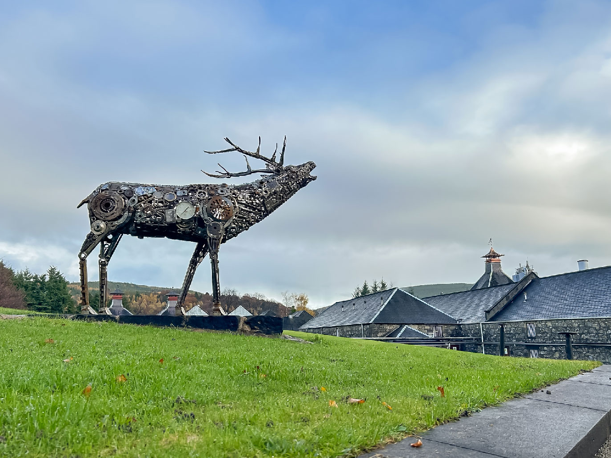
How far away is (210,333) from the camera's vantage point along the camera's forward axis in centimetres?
1010

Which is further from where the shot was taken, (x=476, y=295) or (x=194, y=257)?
(x=476, y=295)

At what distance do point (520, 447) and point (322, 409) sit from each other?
1581mm

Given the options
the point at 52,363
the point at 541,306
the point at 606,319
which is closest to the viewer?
the point at 52,363

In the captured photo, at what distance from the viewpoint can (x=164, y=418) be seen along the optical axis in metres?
3.15

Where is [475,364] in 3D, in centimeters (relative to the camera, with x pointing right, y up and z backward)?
(366, -292, -871)

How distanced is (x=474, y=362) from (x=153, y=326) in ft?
25.9

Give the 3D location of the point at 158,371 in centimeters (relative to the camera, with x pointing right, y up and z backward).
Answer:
(-173, -168, -480)

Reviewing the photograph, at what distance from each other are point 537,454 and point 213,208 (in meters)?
9.88

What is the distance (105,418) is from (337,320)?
3834 cm

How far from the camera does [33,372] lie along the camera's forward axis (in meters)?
4.23

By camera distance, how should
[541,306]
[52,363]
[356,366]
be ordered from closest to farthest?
[52,363]
[356,366]
[541,306]

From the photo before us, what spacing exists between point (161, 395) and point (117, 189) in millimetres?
8856

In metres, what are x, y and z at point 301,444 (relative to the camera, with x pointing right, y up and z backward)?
(-0.02, -1.36, -2.54)

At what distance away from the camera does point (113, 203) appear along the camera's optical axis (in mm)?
11119

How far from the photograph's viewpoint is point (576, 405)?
14.5ft

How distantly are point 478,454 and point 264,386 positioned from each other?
268 centimetres

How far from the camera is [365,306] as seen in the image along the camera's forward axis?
3765 cm

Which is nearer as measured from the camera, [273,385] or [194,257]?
[273,385]

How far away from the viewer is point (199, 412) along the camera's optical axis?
3.44 m

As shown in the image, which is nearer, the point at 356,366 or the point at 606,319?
the point at 356,366

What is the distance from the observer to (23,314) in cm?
1190

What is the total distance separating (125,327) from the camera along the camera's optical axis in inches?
382
